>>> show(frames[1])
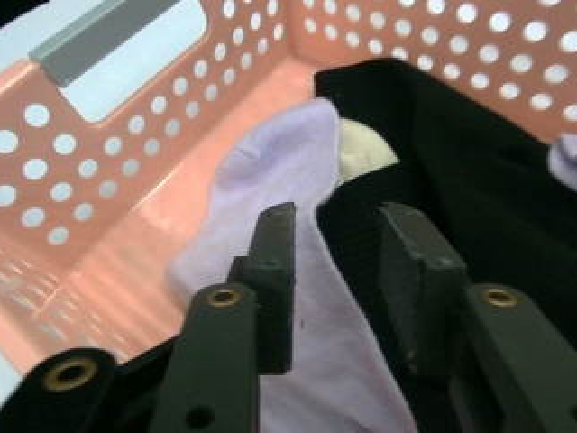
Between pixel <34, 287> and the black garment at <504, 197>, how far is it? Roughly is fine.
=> 17cm.
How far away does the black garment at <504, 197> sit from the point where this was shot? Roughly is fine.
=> 15cm.
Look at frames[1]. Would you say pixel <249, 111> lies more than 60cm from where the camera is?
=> No.
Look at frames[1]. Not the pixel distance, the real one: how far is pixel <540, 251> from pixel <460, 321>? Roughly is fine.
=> 8cm.
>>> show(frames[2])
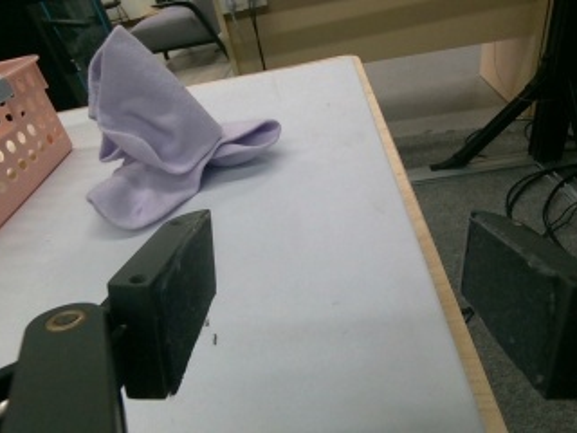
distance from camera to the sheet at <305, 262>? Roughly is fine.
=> 19cm.
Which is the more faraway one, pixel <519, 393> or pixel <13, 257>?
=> Pixel <519, 393>.
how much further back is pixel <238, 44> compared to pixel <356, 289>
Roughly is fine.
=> 134cm.
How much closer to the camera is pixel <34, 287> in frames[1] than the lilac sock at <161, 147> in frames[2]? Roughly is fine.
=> 13cm.
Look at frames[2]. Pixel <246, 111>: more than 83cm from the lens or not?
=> No.
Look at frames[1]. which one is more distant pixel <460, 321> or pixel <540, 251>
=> Pixel <540, 251>.
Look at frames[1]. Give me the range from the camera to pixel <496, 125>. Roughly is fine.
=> 17cm.
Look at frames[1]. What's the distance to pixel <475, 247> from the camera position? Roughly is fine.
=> 13cm.
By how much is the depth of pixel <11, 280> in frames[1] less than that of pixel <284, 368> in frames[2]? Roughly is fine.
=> 2cm.
